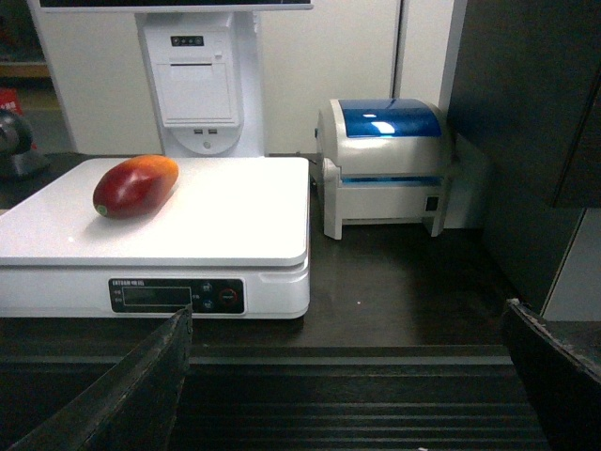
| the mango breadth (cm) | 9.5 |
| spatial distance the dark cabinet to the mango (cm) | 36.6 |
